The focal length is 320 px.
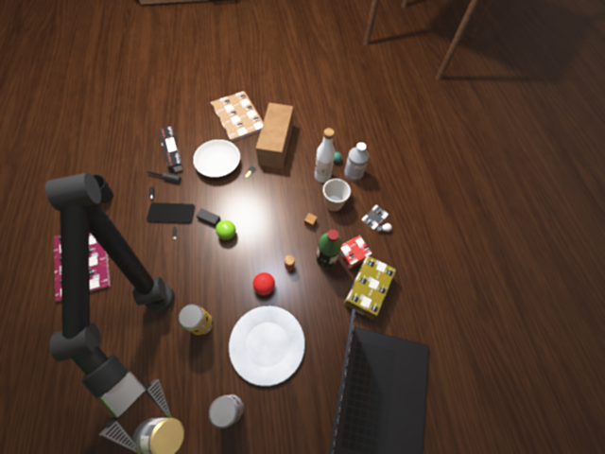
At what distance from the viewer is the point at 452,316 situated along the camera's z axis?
0.991m

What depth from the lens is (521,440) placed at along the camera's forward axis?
85.4cm

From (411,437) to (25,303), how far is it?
3.807 ft

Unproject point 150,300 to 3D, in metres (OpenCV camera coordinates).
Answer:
(-0.414, 0.200, 0.887)

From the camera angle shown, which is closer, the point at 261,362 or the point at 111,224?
the point at 111,224

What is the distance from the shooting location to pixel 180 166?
1179mm

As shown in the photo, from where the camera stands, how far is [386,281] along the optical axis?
970 mm

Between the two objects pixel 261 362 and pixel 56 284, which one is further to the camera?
pixel 56 284

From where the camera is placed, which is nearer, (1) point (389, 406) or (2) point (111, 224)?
(2) point (111, 224)

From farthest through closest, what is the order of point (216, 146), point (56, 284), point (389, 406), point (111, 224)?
point (216, 146) → point (56, 284) → point (389, 406) → point (111, 224)

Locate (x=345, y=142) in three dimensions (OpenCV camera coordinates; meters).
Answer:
(0.169, -0.333, 1.278)

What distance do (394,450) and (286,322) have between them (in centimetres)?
42.3

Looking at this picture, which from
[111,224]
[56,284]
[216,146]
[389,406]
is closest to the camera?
[111,224]

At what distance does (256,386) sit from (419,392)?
0.445m

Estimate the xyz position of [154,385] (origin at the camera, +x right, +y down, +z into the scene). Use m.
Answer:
(-0.347, 0.372, 0.762)

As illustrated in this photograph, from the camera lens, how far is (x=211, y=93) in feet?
4.507

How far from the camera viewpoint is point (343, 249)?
1.028 meters

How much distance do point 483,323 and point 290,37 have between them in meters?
1.454

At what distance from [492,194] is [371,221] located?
18.50 inches

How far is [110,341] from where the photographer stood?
3.053ft

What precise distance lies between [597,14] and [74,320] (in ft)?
8.586

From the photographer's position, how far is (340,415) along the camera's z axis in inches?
33.71

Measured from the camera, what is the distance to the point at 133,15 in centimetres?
158.8
